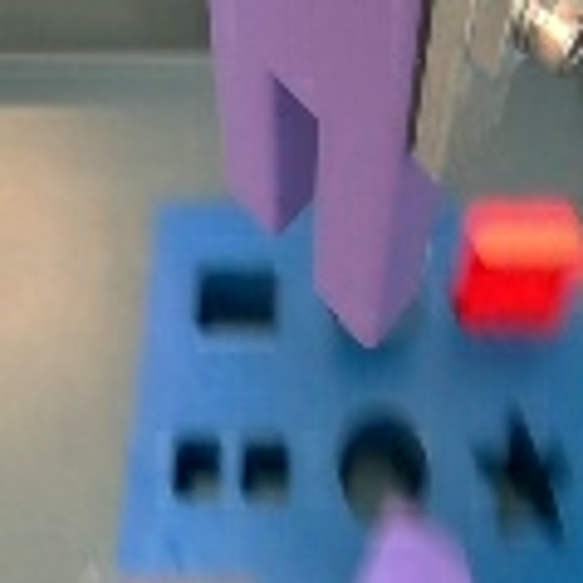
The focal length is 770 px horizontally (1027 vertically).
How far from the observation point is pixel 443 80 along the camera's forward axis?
0.12 metres

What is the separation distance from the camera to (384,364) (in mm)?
389

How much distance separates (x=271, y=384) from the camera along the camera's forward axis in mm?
387

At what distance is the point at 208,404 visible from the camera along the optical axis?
38.5 centimetres

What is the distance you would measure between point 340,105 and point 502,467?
0.28 meters

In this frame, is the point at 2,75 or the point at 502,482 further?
the point at 2,75

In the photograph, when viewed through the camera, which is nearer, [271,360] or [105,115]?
[271,360]

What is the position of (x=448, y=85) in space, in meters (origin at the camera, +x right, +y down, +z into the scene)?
(0.024, -0.024, 0.115)

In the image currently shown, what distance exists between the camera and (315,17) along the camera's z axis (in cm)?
13.1

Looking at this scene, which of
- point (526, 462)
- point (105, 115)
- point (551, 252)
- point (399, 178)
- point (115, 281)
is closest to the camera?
point (399, 178)

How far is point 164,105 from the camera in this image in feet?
1.67

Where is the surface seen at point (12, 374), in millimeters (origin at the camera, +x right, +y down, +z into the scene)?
(-160, 35, 446)

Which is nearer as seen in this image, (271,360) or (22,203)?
(271,360)

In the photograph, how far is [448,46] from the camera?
0.365ft

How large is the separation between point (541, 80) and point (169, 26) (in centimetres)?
25.6

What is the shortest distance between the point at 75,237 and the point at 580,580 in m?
0.31

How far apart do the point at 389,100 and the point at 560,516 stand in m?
0.28

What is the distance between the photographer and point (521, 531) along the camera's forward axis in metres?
0.36

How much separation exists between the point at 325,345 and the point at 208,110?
0.18m

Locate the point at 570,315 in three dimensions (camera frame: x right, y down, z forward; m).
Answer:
(0.144, 0.009, 0.395)

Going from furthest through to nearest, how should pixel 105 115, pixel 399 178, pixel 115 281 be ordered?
1. pixel 105 115
2. pixel 115 281
3. pixel 399 178

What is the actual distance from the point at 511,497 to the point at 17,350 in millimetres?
280

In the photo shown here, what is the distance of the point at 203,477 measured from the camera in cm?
40.8
